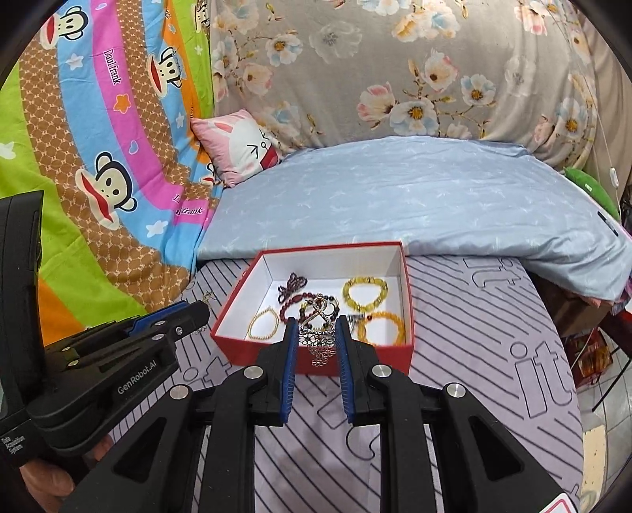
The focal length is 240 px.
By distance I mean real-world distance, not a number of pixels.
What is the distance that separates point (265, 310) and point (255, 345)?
0.127m

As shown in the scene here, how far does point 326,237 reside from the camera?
1.480 ft

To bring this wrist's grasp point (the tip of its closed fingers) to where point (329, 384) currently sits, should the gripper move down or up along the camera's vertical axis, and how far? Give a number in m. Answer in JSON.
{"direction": "down", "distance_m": 0.100}

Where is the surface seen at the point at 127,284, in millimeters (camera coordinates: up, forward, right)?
(-42, 416, -415)

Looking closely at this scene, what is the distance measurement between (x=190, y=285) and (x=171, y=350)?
1.411 ft

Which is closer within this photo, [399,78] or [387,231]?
[387,231]

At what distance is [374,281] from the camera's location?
375mm

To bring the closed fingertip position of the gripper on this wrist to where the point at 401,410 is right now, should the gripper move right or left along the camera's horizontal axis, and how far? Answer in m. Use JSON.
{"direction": "right", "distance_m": 0.022}

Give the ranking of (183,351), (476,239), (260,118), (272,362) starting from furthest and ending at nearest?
1. (260,118)
2. (476,239)
3. (183,351)
4. (272,362)

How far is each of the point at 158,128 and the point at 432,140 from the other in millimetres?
1080

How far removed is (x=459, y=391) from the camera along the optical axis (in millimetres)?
60

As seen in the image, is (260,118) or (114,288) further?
(260,118)

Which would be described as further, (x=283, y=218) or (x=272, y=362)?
(x=283, y=218)

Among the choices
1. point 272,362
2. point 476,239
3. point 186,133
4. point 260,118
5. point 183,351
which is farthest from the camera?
point 260,118

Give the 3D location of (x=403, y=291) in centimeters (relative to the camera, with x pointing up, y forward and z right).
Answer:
(-3.4, 31.5, 11.6)

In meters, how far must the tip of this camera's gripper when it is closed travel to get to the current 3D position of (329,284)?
0.269

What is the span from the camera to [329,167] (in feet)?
2.738

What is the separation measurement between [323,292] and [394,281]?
114mm

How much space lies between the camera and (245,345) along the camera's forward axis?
10.06 inches

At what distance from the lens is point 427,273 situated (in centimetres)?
36.6

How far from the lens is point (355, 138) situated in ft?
3.385

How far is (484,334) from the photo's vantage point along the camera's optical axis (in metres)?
0.250

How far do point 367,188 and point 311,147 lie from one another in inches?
24.92

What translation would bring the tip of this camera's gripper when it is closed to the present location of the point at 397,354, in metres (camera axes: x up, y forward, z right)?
(-0.049, 0.086, 0.076)

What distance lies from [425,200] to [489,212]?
6.03 inches

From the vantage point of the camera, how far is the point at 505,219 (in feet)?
1.283

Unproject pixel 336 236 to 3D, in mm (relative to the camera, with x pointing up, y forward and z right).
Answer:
(54, 450, 35)
